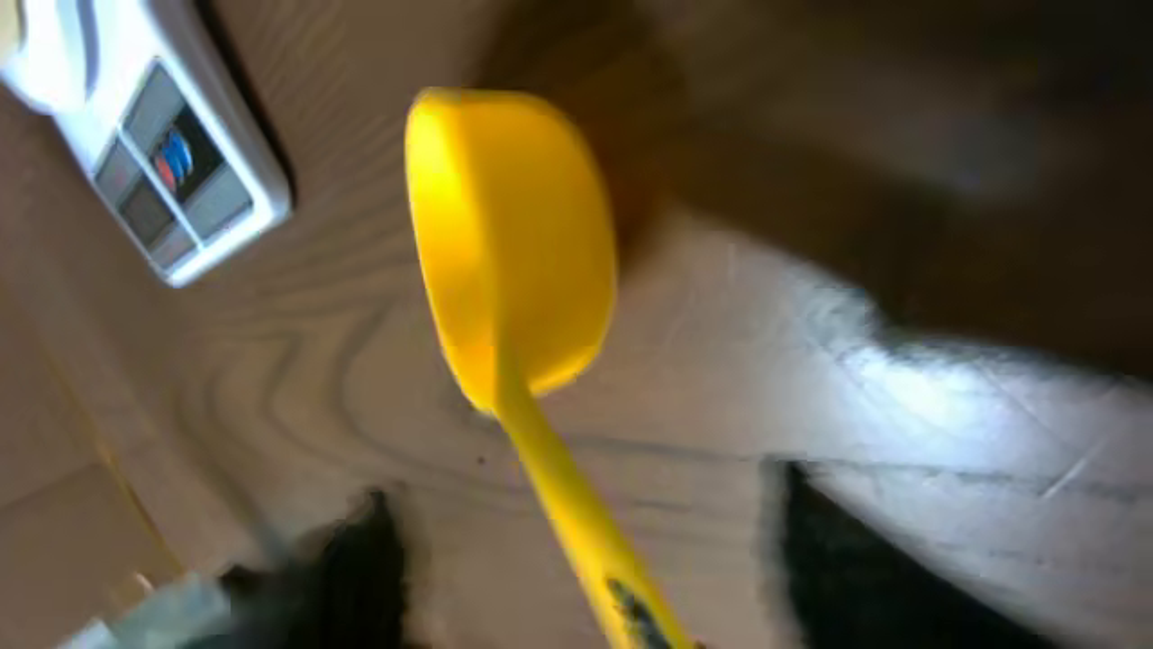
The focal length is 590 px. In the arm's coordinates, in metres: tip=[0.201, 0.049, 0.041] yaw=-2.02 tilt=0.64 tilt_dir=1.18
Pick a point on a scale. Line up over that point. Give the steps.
Scale: at (114, 65)
Going straight down, the gripper lands at: (721, 380)
Error right in the picture ≈ -0.233 m
Error up in the picture ≈ 0.063 m
Picture right, in the arm's axes = (cos(yaw), sin(yaw)) = (cos(-2.02), sin(-2.02)) = (-0.434, -0.901)
Picture up, in the arm's axes = (-sin(yaw), cos(yaw)) = (0.901, -0.434)
Move = error right × picture right + error up × picture up = -0.233 × (-0.434, -0.901) + 0.063 × (0.901, -0.434) = (0.158, 0.183) m
Target = tip + move = (0.201, 0.049) + (0.158, 0.183) = (0.359, 0.232) m
Length of the move = √(0.158² + 0.183²) = 0.242 m
Lined up to begin with (within 0.02 m)? 0.242 ≥ 0.02, so no
